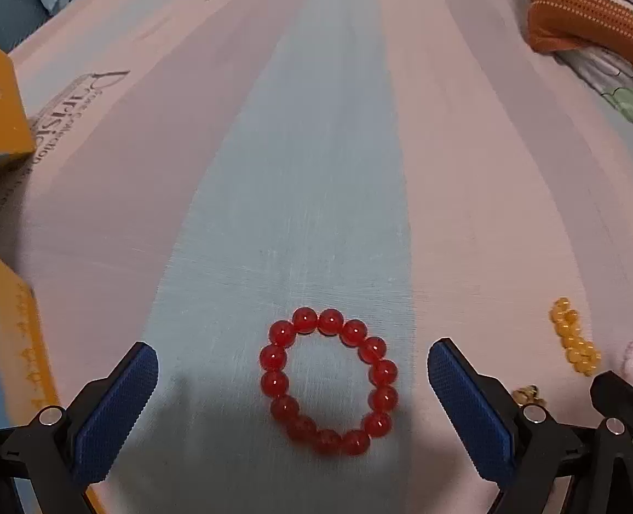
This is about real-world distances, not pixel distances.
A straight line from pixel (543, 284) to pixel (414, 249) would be 0.102 m long.
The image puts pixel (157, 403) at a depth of 0.146 m.
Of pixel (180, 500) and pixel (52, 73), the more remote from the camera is pixel (52, 73).
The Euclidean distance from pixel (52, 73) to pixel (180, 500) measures 0.586 m.
